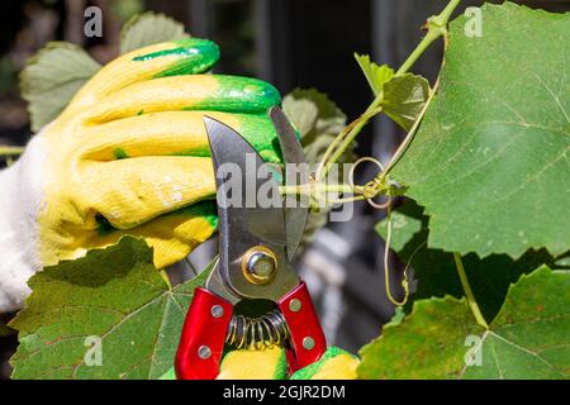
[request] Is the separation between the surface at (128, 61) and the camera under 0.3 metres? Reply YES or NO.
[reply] NO
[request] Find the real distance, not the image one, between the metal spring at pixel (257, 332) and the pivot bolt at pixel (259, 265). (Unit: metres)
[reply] They're about 0.030 metres apart.
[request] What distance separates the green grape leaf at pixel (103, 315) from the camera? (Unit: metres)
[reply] 0.589 metres from the camera.
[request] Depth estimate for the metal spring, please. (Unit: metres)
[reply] I'd say 0.583 metres.
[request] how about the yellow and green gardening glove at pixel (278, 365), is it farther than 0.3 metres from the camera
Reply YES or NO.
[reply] YES
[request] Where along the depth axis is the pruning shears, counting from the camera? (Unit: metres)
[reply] 0.575 metres, roughly.
